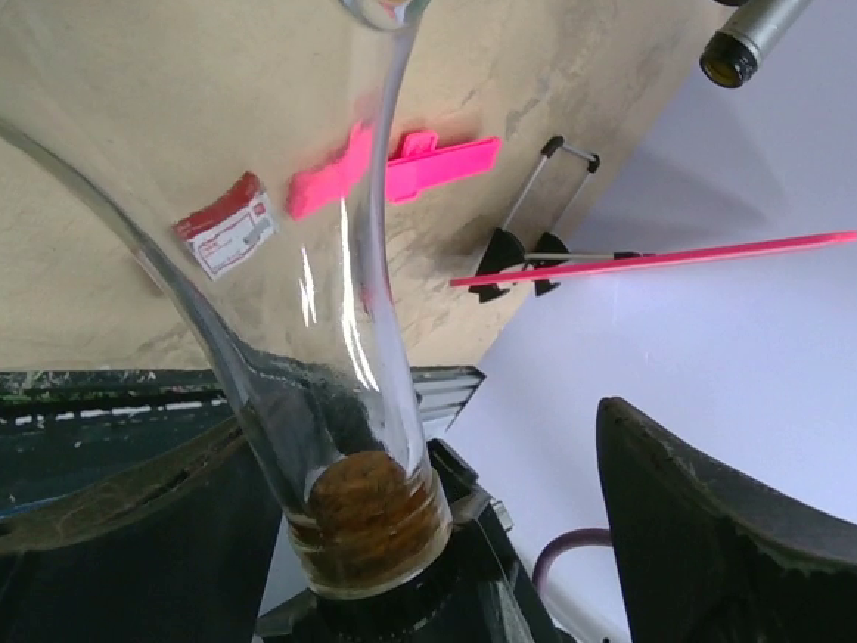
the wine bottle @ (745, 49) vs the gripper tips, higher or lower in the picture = higher
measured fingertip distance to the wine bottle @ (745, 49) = 26.9 cm
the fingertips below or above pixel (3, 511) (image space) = above
